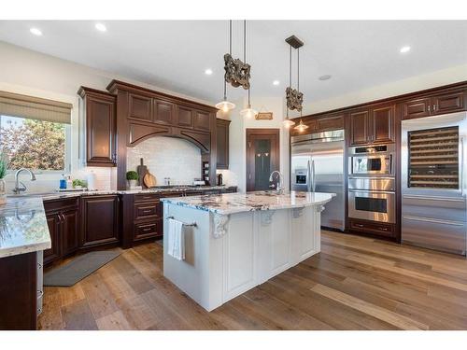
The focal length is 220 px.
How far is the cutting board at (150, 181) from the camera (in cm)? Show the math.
Endpoints: (148, 172), (148, 188)
True size ≈ 30.7 cm
Size in the image = 188 - 172 = 16 px
Depth = focal length × true size / size in the image = 220 × 30.7 / 16 = 422.1 cm
